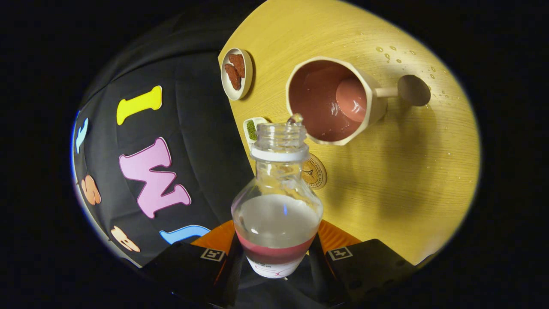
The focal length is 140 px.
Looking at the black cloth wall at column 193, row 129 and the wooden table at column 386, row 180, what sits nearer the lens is the wooden table.
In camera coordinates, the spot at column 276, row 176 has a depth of 82 mm.
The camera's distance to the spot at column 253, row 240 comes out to 74 mm.
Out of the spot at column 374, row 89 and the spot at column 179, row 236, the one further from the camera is the spot at column 179, row 236.
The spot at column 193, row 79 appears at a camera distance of 508 mm.
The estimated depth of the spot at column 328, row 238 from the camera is 88 mm.
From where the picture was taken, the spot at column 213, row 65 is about 552 mm away.
